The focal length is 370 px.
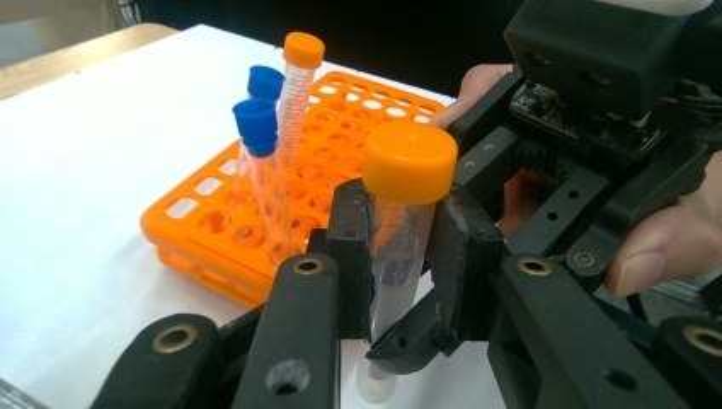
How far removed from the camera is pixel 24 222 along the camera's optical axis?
0.797ft

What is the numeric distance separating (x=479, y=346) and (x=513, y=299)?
0.17 m

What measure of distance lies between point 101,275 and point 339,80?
249mm

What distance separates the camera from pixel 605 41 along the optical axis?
0.09 m

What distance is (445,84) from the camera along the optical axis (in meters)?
1.02

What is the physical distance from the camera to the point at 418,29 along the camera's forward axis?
96.9cm

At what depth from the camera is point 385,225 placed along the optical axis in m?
0.09

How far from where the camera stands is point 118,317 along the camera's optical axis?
205mm

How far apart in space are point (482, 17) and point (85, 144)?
2.901 feet

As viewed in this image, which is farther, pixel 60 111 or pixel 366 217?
pixel 60 111

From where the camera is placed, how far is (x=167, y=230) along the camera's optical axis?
7.62 inches

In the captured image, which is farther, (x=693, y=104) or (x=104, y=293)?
(x=104, y=293)

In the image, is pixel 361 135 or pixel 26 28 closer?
pixel 361 135

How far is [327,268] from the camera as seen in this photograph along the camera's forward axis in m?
0.07

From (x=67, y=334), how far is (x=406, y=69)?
1002 mm

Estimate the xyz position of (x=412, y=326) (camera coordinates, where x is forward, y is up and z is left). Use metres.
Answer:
(0.107, -0.036, -0.016)

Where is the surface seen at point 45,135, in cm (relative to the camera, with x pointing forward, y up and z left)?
(30.9, 5.8, 26.6)

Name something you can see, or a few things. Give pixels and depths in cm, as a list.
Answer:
- orange cap [409, 162]: 7.6 cm
